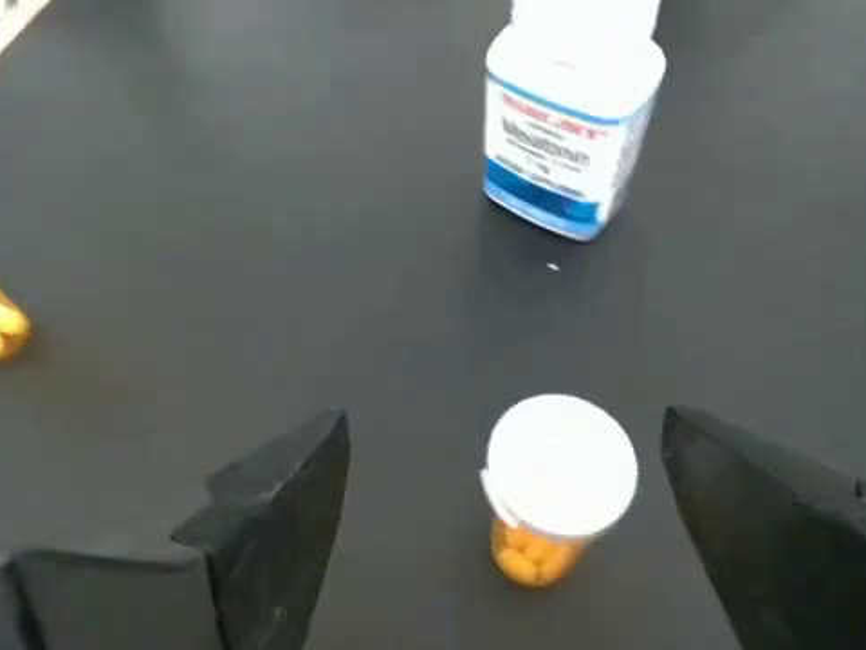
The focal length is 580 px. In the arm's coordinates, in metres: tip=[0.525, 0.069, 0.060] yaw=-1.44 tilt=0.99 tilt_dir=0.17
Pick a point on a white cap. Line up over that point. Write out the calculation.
White cap: pixel (558, 492)
Going straight down, the gripper lands at: (504, 430)
Offset right in the picture ≈ 0.009 m
Offset up in the picture ≈ -0.011 m
Picture right, in the arm's axes = (cos(yaw), sin(yaw)) = (cos(-1.44), sin(-1.44)) = (0.130, -0.991)
Picture up, in the arm's axes = (-sin(yaw), cos(yaw)) = (0.991, 0.130)
Move = offset right × picture right + offset up × picture up = 0.009 × (0.130, -0.991) + (-0.011) × (0.991, 0.130) = (-0.010, -0.010) m
Target = tip + move = (0.525, 0.069) + (-0.010, -0.010) = (0.515, 0.059) m
Distance to move = √((-0.010)² + (-0.010)²) = 0.014 m
Lined up before moving (within 0.02 m)? 0.014 < 0.02, so yes
